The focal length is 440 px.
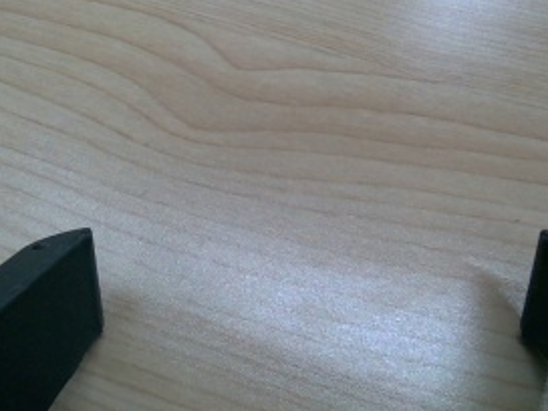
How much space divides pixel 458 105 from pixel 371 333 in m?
0.072

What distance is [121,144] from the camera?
121 mm

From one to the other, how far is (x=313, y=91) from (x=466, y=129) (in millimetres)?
45

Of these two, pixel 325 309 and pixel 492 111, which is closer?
pixel 325 309

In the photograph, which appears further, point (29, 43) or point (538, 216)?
point (29, 43)

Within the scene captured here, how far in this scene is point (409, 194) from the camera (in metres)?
0.114

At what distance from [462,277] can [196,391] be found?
6.7cm

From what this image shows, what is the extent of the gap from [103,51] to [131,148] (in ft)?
0.128

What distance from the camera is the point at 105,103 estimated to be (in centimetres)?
12.7

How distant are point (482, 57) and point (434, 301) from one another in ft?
0.267

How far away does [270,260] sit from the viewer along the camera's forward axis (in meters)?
0.106

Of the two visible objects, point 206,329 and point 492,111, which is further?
point 492,111

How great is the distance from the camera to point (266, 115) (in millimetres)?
126

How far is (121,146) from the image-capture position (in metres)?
0.120

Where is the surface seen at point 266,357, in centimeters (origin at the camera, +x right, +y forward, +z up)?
(-0.2, 9.5, -3.4)

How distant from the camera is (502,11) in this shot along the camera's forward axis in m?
0.146

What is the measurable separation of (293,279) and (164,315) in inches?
1.22

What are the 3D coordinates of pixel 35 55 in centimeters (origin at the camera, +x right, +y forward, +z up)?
(-7.4, 13.6, 4.7)

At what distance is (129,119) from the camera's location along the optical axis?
12.5cm

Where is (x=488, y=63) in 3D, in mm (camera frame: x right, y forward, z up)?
(66, 136, 44)

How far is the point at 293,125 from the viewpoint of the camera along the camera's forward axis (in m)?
0.124
